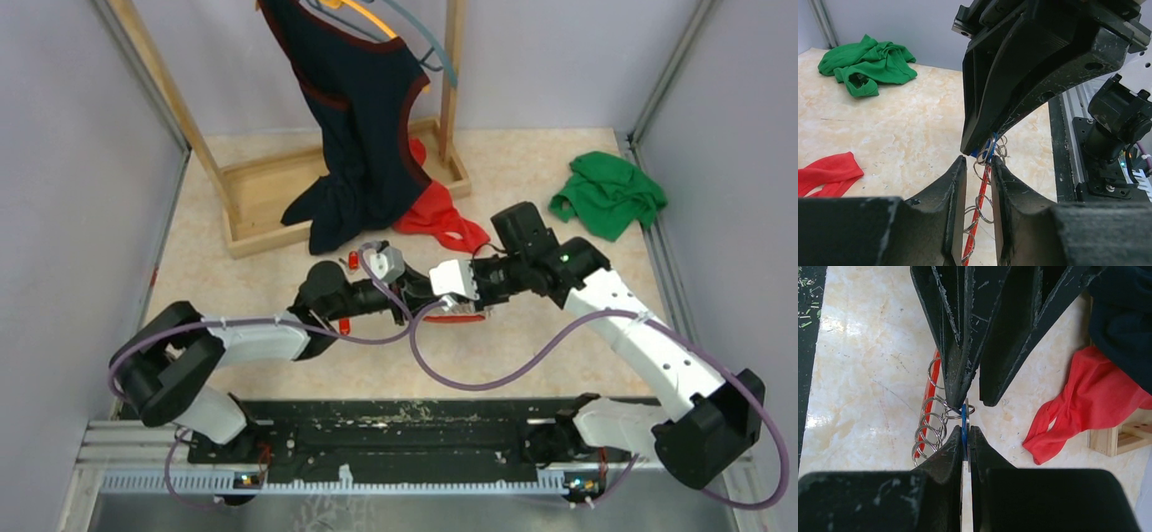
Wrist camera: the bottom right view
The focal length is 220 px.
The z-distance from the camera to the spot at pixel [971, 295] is 7 centimetres.
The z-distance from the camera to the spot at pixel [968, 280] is 7 centimetres.
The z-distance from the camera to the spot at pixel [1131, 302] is 31 centimetres.
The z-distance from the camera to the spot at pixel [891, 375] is 29 centimetres.
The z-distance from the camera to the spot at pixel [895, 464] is 31 centimetres.
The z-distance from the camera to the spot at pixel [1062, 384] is 39 centimetres.
